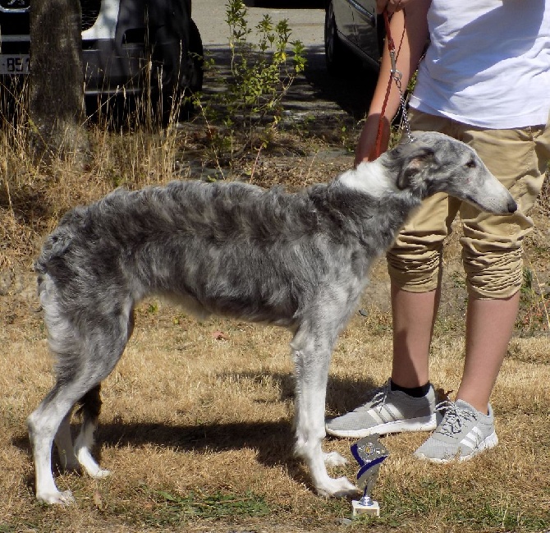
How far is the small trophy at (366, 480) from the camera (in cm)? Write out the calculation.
Edges: (369, 436), (369, 515)
Physical size ≈ 33.4 cm
Size in the image = 515 − 436 = 79 px
Focal length ≈ 1750 px
Distance from the camera = focal length × physical size ÷ size in the image = 1750 × 33.4 ÷ 79 = 739.9 cm
